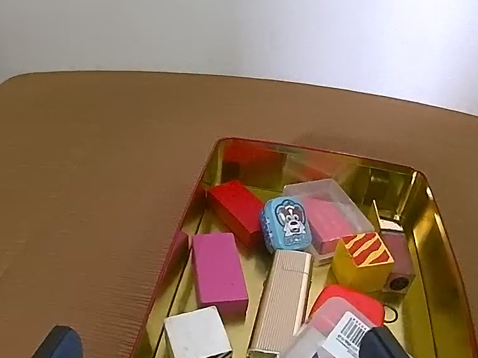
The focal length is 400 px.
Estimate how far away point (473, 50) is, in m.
0.463
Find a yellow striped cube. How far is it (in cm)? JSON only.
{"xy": [361, 266], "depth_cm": 23.4}
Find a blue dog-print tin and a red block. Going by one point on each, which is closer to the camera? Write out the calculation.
Blue dog-print tin: at (287, 225), depth ≈ 26.6 cm
Red block: at (236, 205), depth ≈ 29.7 cm
Comparison: 26.6 < 29.7
Closer to the camera: blue dog-print tin
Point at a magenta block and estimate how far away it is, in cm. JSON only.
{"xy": [217, 269], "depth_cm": 24.8}
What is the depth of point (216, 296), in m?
0.233
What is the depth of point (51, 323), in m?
0.238
